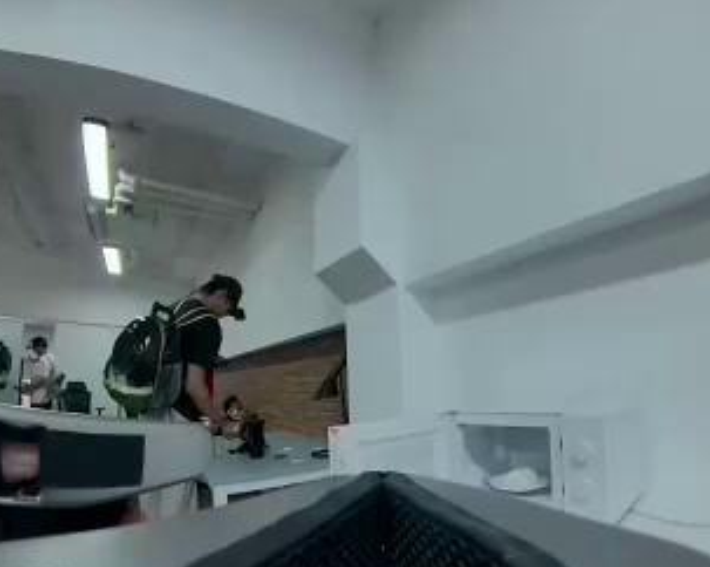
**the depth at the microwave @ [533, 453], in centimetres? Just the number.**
90.8

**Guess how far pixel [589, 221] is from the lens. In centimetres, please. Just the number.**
78.2

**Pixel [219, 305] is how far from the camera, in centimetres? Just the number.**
178.5

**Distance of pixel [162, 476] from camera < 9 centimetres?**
no

